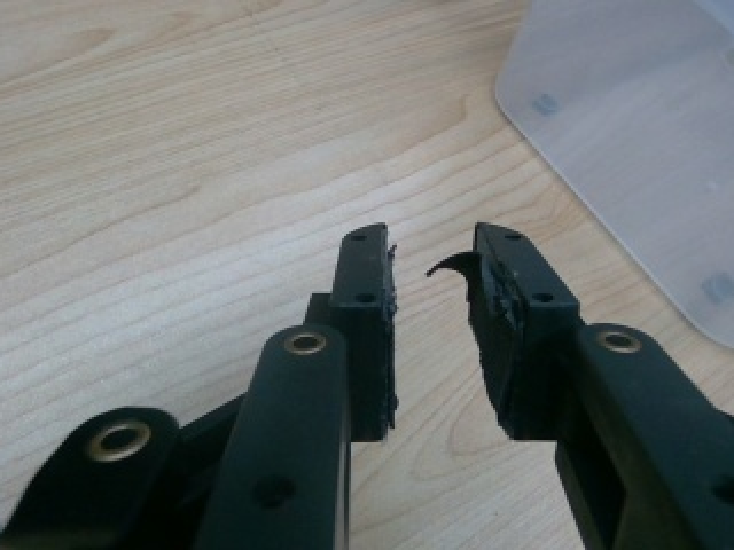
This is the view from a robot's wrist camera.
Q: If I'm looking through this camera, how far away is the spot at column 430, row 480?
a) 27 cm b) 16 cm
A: b)
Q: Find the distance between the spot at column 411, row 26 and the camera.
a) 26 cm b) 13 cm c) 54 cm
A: a)
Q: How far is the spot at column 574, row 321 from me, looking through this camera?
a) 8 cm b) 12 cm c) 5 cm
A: a)
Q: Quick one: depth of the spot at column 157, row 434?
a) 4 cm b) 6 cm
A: b)
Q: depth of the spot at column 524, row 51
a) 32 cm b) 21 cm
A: b)
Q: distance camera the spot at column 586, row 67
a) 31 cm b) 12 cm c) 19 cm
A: c)
